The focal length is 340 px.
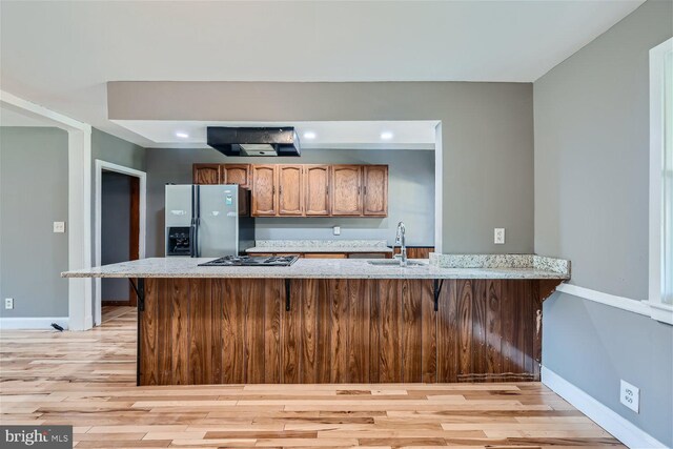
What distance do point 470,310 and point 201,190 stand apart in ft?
10.1

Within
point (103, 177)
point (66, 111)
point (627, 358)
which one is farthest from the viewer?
point (103, 177)

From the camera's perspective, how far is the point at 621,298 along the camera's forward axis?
181 centimetres

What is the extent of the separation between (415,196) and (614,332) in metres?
3.13

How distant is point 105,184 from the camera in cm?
491

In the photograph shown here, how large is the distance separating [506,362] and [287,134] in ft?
8.01

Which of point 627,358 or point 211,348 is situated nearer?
point 627,358

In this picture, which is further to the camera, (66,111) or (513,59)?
(66,111)

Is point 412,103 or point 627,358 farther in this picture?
point 412,103

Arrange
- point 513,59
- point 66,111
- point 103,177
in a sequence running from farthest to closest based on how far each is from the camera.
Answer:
point 103,177, point 66,111, point 513,59

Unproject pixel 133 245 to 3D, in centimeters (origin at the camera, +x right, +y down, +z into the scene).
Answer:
(-287, 30, 486)

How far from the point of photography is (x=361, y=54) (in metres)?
2.20

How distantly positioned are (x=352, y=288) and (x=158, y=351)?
146cm

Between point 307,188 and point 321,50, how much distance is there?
2.46m

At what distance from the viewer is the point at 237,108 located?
265 cm

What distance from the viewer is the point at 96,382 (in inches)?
98.7

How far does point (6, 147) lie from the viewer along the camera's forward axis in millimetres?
3793

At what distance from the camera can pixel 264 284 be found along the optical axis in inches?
97.4

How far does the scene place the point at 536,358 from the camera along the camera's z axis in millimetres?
2521

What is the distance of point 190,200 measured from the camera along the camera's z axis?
396cm

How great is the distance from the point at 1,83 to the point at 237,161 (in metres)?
2.38

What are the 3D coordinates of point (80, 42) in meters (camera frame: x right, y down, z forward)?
(-1.52, -1.08, 2.04)

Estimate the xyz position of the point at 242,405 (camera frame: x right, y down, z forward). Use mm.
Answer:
(-599, 1151, 2189)
